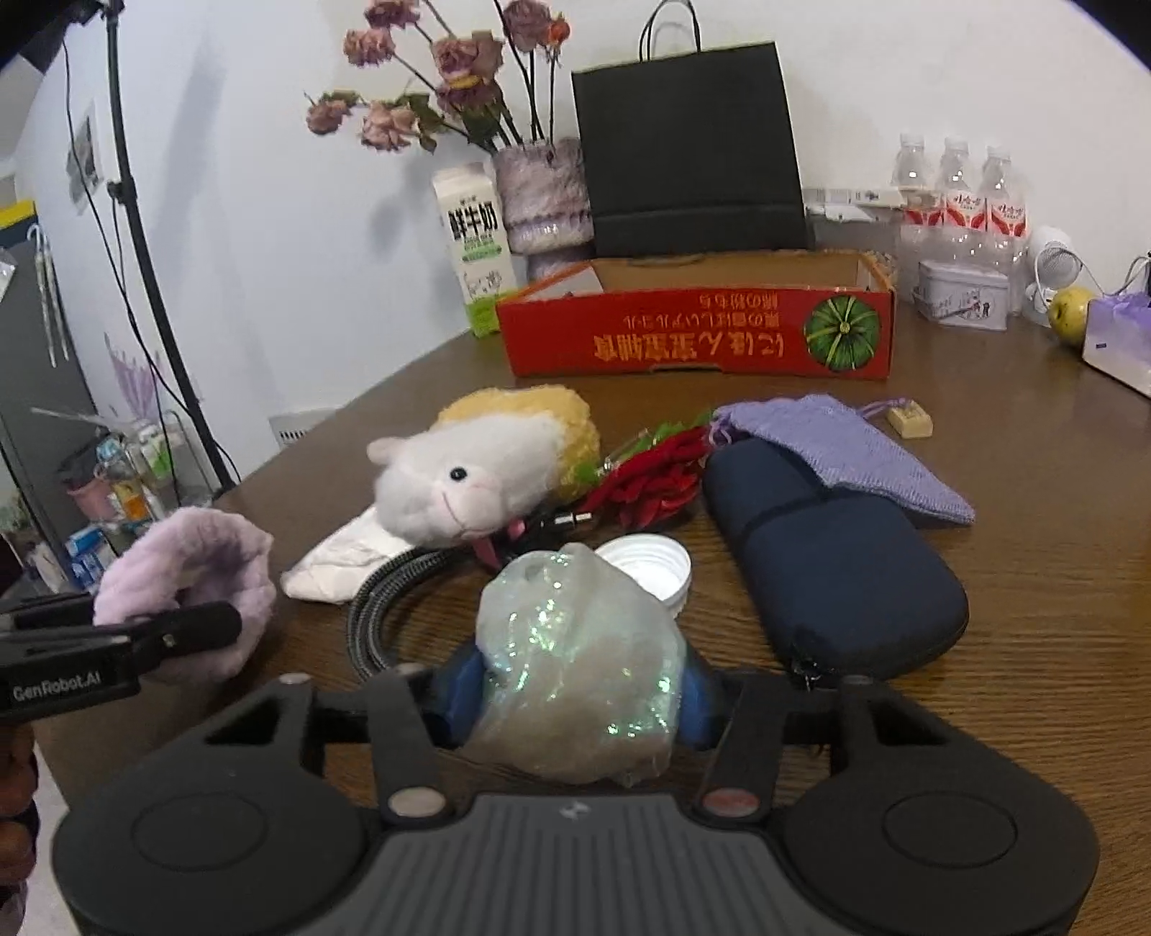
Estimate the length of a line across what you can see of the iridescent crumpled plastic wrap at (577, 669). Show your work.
Actual size ≈ 5.6 cm
Opposite edges: (564, 783), (591, 549)
Apparent size = sqrt((591 - 564)^2 + (783 - 549)^2) = 236 px
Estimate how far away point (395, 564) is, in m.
0.230
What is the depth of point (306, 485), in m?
0.373
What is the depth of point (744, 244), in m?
0.522
